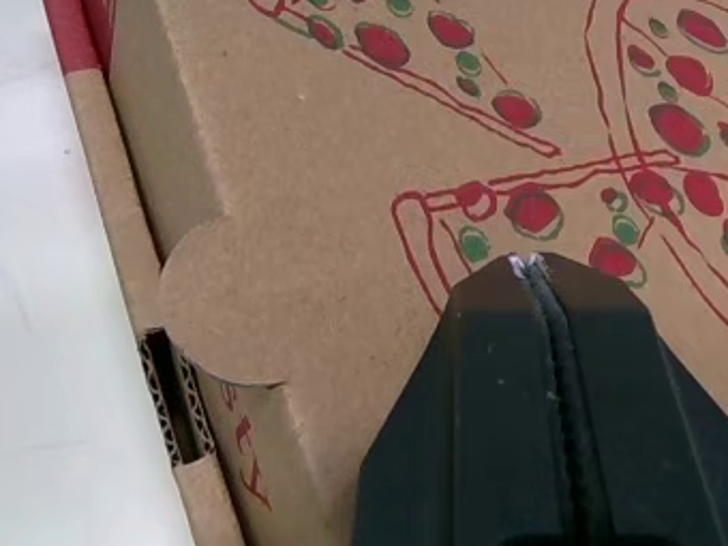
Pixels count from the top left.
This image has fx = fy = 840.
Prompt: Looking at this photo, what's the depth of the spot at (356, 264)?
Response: Close to 10.2 centimeters.

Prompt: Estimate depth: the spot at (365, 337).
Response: Its depth is about 9.8 centimeters.

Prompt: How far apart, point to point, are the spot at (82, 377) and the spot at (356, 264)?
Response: They're about 8.8 centimeters apart.

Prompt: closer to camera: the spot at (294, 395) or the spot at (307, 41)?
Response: The spot at (294, 395) is closer.

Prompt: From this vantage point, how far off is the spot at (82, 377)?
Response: It's roughly 17.0 centimeters from the lens.

